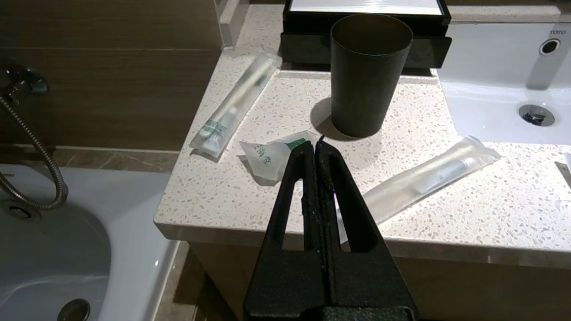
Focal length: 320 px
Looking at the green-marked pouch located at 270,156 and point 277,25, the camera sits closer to the green-marked pouch located at 270,156.
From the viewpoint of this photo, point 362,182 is 32.7 centimeters away.
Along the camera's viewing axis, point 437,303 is 41.5 centimeters out.
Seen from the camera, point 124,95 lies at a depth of 60.5 centimeters.
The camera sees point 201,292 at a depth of 51.7 centimeters.
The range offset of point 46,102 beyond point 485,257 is 35.1 centimeters.
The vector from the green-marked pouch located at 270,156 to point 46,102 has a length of 57.9 centimeters.
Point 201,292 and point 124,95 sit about 38.6 centimeters from each other.
